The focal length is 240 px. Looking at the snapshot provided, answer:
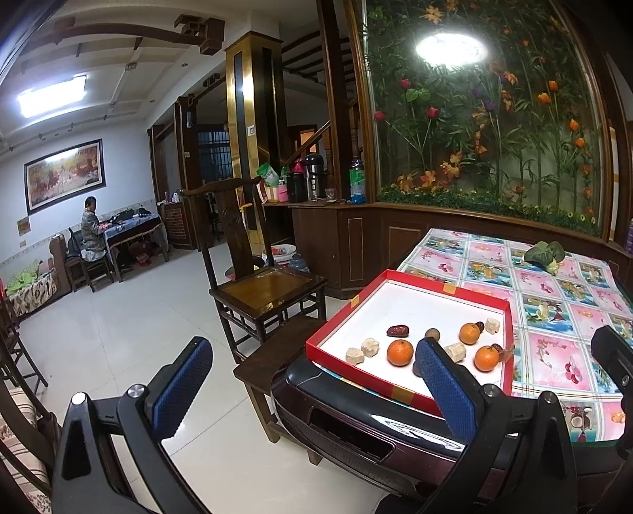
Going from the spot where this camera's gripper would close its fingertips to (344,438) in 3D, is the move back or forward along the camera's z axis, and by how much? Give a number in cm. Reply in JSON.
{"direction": "forward", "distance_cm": 8.8}

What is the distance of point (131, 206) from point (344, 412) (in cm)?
509.5

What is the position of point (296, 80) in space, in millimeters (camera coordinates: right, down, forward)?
(-321, -3438, 3523)

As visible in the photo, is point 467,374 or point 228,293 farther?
point 228,293

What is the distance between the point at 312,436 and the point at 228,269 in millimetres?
2541

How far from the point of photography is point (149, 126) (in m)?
3.392

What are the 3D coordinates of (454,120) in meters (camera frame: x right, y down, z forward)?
(0.879, -0.919, 1.130)

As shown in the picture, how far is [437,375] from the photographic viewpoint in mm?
84

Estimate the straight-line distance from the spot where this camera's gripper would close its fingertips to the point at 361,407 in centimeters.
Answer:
16.7

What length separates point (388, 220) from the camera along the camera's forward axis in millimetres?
1605

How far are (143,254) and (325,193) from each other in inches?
126.04

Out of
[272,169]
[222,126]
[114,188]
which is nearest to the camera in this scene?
[272,169]

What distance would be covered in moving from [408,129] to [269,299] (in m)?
1.373

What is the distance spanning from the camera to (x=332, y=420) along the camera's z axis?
0.234 meters

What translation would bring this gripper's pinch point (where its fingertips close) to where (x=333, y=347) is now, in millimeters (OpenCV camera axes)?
(27, 75, 192)

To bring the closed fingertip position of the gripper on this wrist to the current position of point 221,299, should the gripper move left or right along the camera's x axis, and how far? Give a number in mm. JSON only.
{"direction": "left", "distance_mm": 425}

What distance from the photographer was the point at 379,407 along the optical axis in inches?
9.06

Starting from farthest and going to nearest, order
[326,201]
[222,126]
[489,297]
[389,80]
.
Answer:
[222,126]
[326,201]
[389,80]
[489,297]

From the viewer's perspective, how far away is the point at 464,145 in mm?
1167

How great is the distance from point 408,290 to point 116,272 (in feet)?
12.058

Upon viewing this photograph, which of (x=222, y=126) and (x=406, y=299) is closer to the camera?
(x=406, y=299)

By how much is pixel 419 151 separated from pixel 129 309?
2914 mm

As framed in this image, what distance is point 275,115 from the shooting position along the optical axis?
200.0cm

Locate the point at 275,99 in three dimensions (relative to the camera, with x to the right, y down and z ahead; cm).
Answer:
(-37.3, -163.2, 194.1)

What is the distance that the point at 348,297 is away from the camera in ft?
6.172

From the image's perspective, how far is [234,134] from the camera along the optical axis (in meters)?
2.067

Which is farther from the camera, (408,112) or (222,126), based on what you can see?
(222,126)
